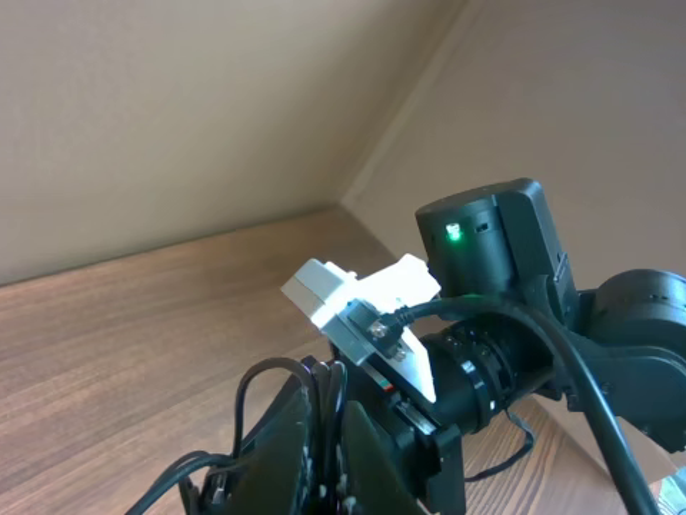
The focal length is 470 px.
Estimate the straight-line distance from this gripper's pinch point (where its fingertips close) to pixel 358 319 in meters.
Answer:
0.11

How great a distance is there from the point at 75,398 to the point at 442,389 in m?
0.44

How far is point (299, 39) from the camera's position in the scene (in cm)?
60.9

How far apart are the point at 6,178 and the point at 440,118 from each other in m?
0.71

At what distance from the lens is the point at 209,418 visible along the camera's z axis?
55.9 centimetres

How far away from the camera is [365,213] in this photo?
3.446 ft

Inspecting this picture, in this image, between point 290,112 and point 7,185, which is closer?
point 7,185

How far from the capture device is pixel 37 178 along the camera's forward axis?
490mm

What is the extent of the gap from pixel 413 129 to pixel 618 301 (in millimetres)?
747

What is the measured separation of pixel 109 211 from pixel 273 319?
0.28 metres

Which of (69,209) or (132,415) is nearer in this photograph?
(132,415)

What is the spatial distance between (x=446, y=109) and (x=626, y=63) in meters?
0.29

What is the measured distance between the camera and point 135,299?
62.4cm

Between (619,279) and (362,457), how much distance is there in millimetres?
246

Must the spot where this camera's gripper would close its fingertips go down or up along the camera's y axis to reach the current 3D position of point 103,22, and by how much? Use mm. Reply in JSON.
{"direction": "up", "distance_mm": 252}

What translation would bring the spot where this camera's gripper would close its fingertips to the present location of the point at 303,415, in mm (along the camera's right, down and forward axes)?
(-3, -5, -12)

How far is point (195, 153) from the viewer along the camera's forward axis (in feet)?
2.08

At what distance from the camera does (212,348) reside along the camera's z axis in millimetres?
630

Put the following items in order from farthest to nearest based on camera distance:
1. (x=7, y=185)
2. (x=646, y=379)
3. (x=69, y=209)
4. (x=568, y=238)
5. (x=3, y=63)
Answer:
(x=568, y=238) → (x=69, y=209) → (x=7, y=185) → (x=3, y=63) → (x=646, y=379)

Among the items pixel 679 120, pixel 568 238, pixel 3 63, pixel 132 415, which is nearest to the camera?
pixel 3 63

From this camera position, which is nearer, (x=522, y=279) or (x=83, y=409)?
(x=522, y=279)

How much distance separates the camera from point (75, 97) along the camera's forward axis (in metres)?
0.46

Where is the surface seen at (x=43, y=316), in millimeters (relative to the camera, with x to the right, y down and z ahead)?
(-362, 72, 544)

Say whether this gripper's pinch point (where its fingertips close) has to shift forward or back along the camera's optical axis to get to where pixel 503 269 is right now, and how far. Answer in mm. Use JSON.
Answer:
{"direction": "forward", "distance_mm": 155}

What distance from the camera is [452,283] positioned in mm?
260

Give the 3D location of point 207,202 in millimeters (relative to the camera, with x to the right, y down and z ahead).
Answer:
(-216, -88, 735)

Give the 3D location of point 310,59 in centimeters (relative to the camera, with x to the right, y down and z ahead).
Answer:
(-4.6, -28.1, 65.5)
